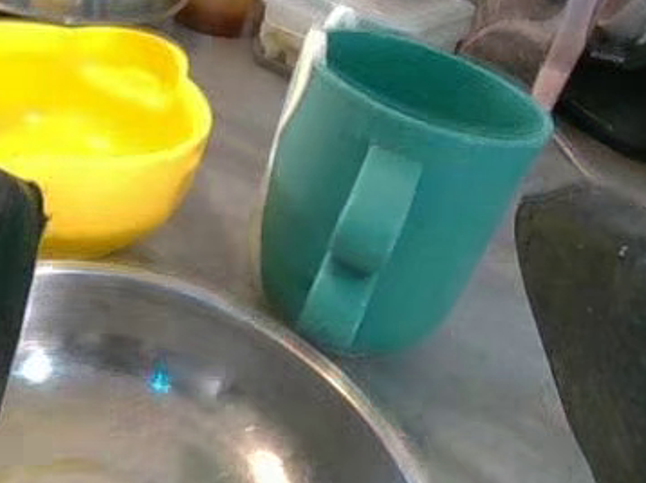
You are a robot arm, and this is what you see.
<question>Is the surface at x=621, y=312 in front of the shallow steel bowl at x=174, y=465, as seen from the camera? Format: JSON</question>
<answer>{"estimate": true}</answer>
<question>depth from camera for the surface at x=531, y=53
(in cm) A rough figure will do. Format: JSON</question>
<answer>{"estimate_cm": 51}</answer>
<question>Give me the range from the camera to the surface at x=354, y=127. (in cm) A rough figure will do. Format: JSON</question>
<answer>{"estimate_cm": 21}</answer>
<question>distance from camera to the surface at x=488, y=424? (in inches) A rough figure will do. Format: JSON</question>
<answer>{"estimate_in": 10}</answer>
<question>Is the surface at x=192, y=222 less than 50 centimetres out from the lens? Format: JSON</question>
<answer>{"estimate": true}</answer>
